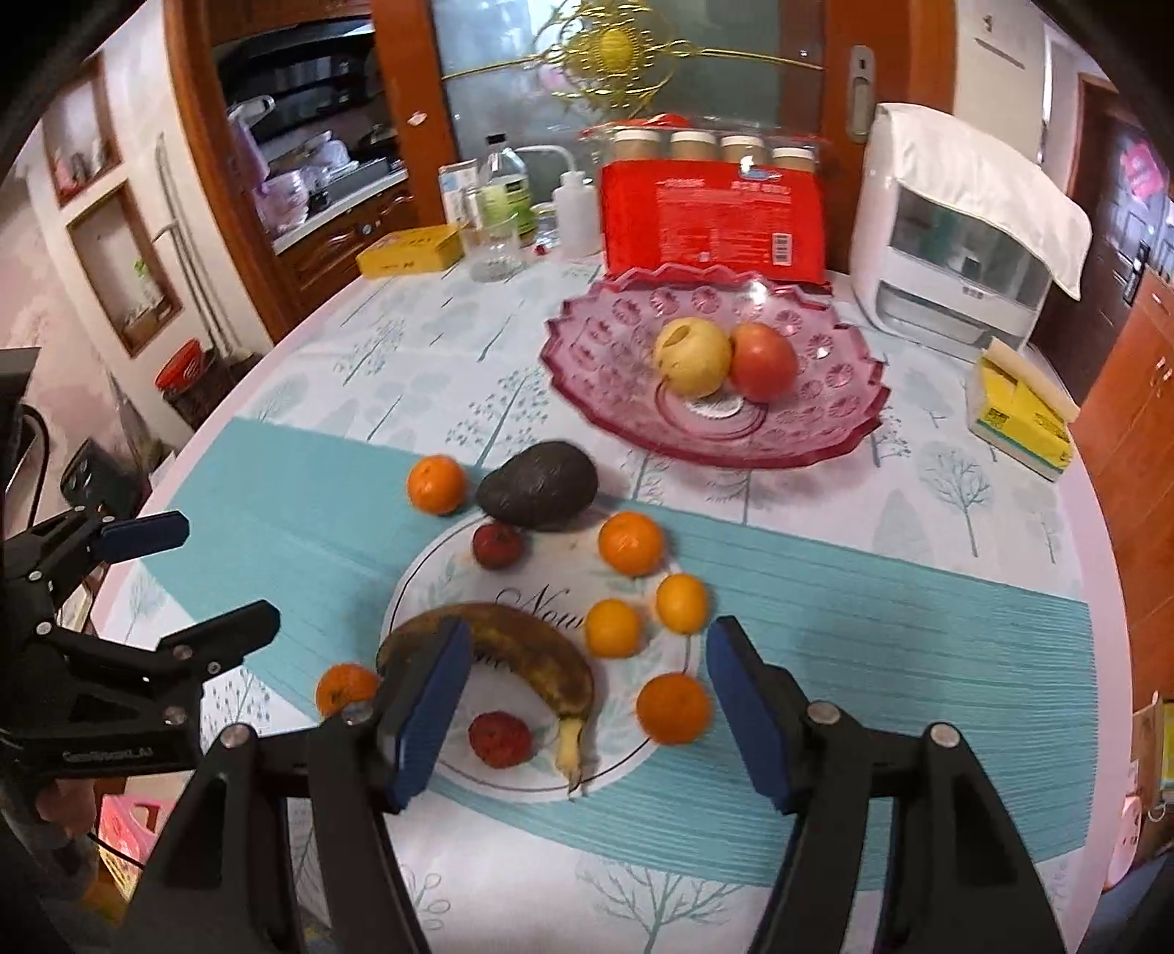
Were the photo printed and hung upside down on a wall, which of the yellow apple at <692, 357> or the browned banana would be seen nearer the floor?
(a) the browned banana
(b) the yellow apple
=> b
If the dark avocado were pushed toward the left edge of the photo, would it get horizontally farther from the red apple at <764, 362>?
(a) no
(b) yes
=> b
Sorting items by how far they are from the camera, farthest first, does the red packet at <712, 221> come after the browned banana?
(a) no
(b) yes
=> a
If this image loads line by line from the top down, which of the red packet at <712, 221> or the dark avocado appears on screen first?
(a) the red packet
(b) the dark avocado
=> a
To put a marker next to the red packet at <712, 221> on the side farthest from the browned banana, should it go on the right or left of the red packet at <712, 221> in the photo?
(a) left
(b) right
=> b
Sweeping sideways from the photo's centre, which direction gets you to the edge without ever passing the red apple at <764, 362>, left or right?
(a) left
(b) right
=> a
